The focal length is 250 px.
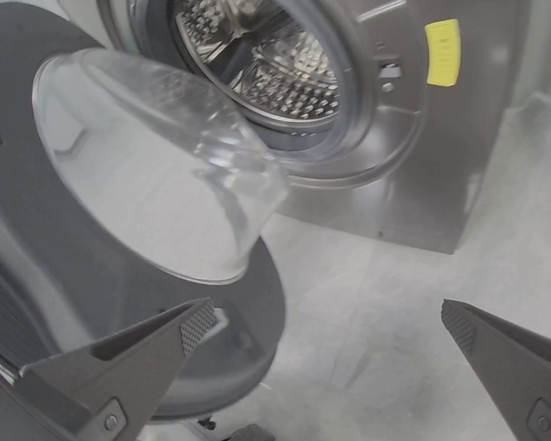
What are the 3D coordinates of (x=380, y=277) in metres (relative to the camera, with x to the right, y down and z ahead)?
(0.235, 0.137, 0.536)

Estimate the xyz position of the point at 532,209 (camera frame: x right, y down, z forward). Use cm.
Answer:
(59.7, 0.0, 39.1)

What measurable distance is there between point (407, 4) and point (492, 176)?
59.7 cm

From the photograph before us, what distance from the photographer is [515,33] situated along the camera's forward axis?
78mm

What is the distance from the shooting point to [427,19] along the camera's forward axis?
0.11m

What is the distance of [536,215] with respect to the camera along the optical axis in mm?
381

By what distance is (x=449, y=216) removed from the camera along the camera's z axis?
0.31 metres

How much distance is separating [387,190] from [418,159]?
0.300 ft

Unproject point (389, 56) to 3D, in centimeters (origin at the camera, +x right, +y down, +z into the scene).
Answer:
(8.5, -12.6, 15.0)

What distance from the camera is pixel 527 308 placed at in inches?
13.26

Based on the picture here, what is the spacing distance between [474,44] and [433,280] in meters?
0.50

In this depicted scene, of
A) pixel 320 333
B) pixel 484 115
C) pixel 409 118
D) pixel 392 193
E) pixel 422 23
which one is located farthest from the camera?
pixel 320 333

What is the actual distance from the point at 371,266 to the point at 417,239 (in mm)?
148

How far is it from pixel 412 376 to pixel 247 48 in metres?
0.82

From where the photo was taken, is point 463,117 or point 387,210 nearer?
point 463,117

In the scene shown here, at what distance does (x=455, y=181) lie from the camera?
0.769 feet

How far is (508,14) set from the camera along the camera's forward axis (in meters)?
0.07

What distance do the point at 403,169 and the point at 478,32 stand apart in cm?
18.2

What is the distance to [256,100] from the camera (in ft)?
1.49

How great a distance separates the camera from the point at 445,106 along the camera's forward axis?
158 mm

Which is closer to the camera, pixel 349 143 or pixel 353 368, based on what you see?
pixel 349 143

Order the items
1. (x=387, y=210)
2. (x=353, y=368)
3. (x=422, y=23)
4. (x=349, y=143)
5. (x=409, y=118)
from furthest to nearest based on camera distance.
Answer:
(x=353, y=368), (x=387, y=210), (x=349, y=143), (x=409, y=118), (x=422, y=23)
